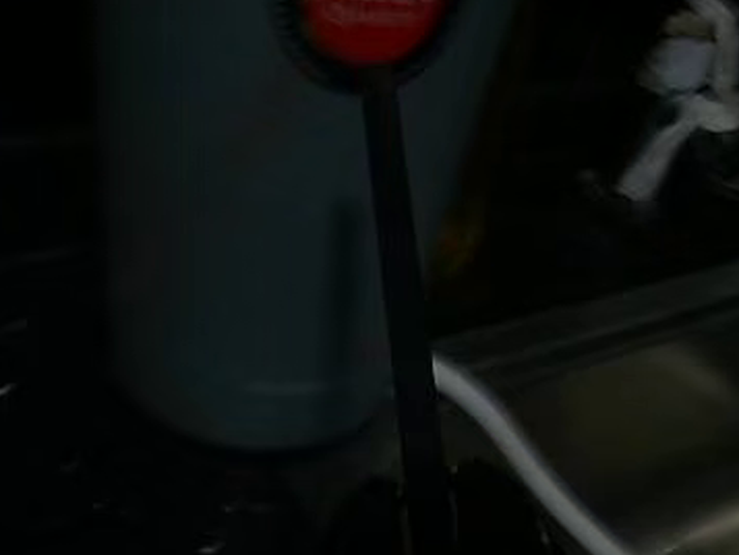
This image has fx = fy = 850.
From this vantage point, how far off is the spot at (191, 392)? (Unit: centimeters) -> approx. 27.2cm
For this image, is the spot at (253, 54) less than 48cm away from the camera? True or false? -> true
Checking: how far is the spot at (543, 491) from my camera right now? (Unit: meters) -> approx. 0.387m
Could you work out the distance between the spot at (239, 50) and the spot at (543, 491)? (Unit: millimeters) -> approx. 263mm
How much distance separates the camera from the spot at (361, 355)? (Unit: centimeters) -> approx. 27.1cm
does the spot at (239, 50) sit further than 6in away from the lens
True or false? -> true
